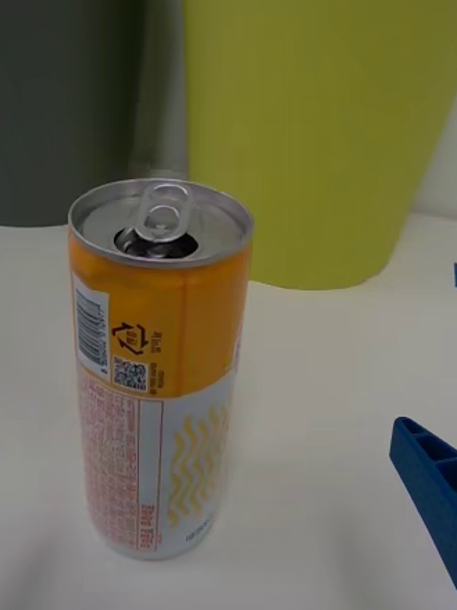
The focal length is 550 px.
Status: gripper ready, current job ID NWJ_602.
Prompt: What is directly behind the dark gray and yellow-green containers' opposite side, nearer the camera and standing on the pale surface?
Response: The drink can

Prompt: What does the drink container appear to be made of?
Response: It appears to be made of metal.

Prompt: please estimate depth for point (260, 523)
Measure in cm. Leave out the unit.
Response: 22.5

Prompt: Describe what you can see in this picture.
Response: An opened orange and white drink can stands upright on a pale surface. Behind it are a yellow-green container and a dark gray one. Part of a blue object shows at the right edge.

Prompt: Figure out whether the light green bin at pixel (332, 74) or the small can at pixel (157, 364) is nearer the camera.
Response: small can

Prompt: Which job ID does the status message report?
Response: NWJ_602

